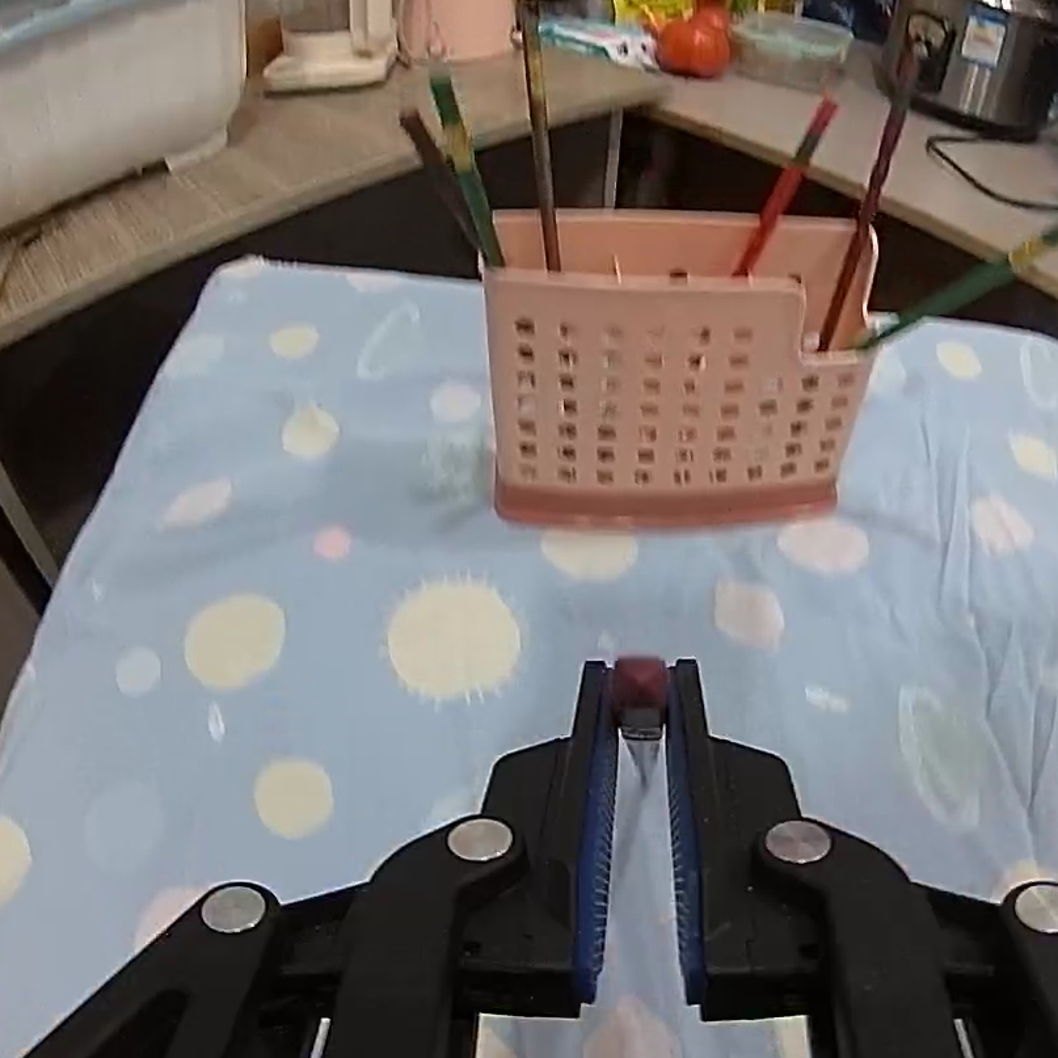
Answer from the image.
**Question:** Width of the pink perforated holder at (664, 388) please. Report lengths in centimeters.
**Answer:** ~17.9 cm

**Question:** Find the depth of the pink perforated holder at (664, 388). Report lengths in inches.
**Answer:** ~14.4 in

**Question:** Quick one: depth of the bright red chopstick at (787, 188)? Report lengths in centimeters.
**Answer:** ~36.7 cm

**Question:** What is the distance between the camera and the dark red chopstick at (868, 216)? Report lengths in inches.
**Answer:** ~14.9 in

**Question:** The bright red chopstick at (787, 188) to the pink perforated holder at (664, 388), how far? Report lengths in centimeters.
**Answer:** ~11.5 cm

